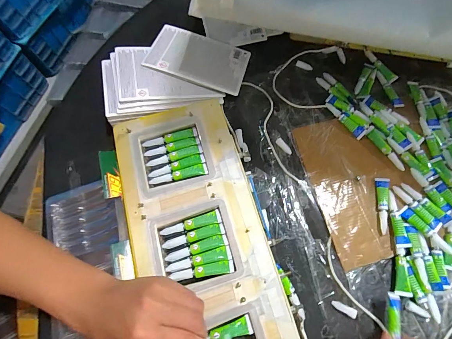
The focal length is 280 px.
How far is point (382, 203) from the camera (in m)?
0.409
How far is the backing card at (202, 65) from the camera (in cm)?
49.8
